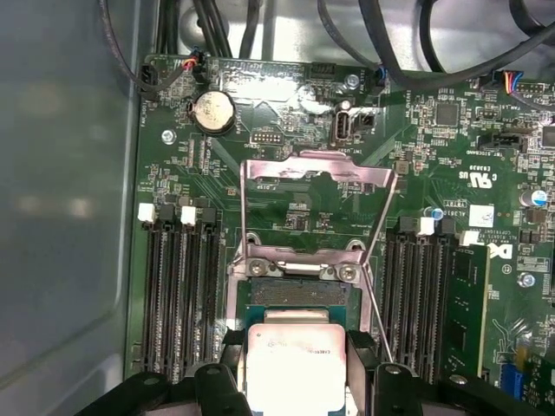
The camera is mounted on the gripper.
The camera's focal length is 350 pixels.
- For this image, determine the depth of the green board seen at (482, 178). Answer in m. A rough figure will do. Answer in JSON.
- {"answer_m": 0.18}
- Estimate the distance between the camera and the cpu seen at (295, 354). Answer in m. A rough figure will do. Answer in JSON.
- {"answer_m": 0.15}
- What is the depth value of the spot at (31, 158)? Answer in m. A rough figure will do. Answer in JSON.
- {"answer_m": 0.11}
- Say the depth of the spot at (488, 114). Answer in m. A rough figure will do. Answer in JSON.
- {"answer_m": 0.18}
- From the camera, how far is the spot at (520, 34)? Answer in m. A rough figure will do. Answer in JSON.
- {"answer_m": 0.20}
- Camera-to-spot at (472, 236) range? Answer in m. A rough figure will do. Answer in JSON.
- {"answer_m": 0.16}
- Is the spot at (353, 250) more than 0.3 metres from where the picture was taken? Answer in JSON.
- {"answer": false}
- Work out how far the cpu seen at (295, 354) is from the green board seen at (482, 178). Answer in m. A rough figure will do. Answer in JSON.
- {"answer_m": 0.13}
